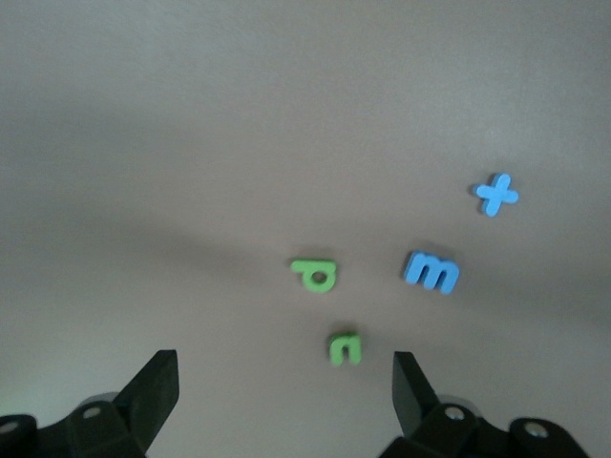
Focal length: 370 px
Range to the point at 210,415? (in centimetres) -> 31.4 centimetres
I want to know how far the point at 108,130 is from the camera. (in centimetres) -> 25.2 centimetres
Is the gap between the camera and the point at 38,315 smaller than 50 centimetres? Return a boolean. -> True
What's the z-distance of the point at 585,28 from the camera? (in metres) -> 0.234 metres
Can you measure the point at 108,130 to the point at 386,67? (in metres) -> 0.192 metres
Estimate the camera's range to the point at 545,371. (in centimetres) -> 30.1 centimetres
